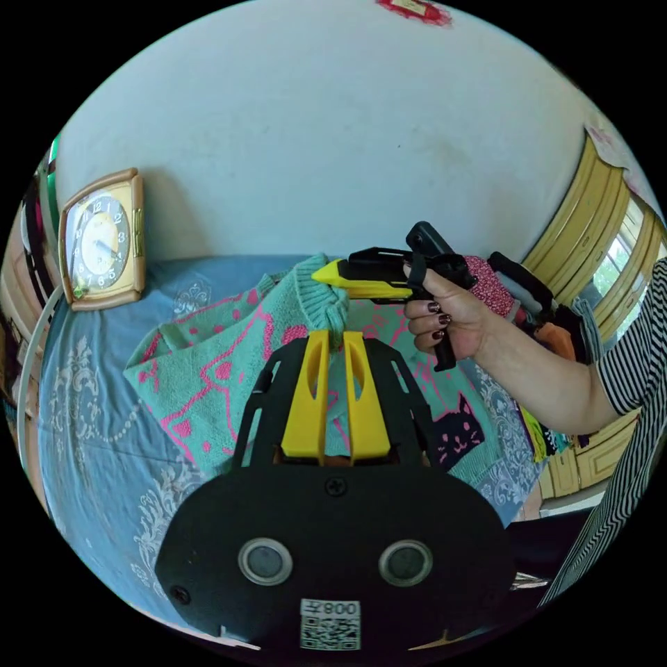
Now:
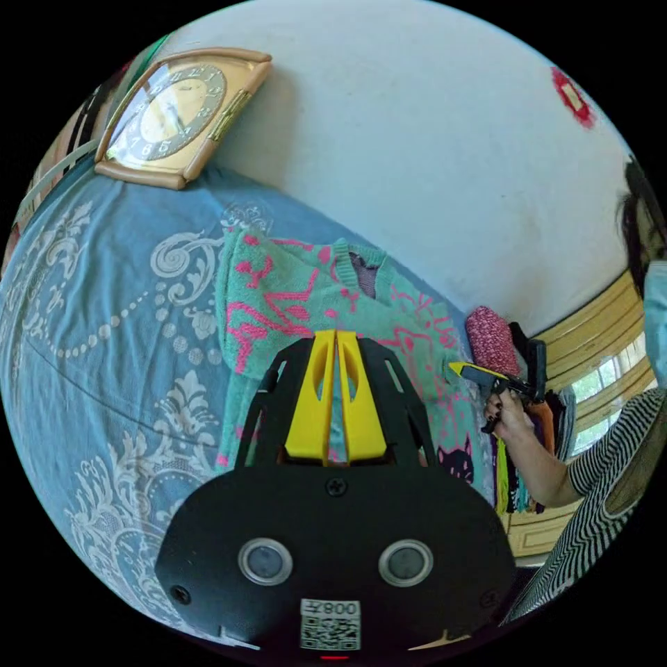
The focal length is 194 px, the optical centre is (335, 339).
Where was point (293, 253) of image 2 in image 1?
[227, 311]
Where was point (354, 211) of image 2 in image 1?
[275, 239]
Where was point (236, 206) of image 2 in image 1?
[181, 291]
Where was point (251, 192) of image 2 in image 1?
[189, 271]
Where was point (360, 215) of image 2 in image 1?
[282, 239]
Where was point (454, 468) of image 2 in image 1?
[448, 434]
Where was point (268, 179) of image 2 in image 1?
[198, 252]
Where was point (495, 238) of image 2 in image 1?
[421, 186]
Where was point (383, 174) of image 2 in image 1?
[278, 197]
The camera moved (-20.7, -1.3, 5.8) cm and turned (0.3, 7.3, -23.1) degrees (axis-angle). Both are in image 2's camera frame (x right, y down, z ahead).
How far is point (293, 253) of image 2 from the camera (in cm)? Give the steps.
Same point in image 1: (227, 311)
Lens distortion: too large to triangulate
Estimated depth ≈ 37.8 cm
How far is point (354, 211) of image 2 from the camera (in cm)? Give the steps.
Same point in image 1: (275, 239)
Lens distortion: too large to triangulate
Estimated depth ≈ 58.5 cm
